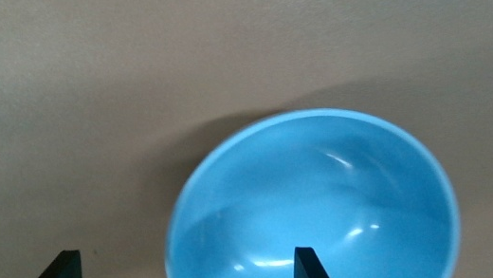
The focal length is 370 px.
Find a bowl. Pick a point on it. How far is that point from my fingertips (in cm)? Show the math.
Where the fingertips would meet: at (189, 256), depth ≈ 16.4 cm
Bowl: at (337, 182), depth ≈ 20.7 cm
Ahead = object depth - fingertip depth = 20.7 - 16.4 = 4.3 cm
Right of the fingertips ≈ 8.1 cm
Down from the fingertips ≈ -2.6 cm
Distance = √(ahead² + right² + down²) = √(4.3² + 8.1² + (-2.6)²) = 9.5 cm
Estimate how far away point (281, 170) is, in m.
0.205
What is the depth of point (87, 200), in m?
0.216
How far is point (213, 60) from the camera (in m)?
0.201
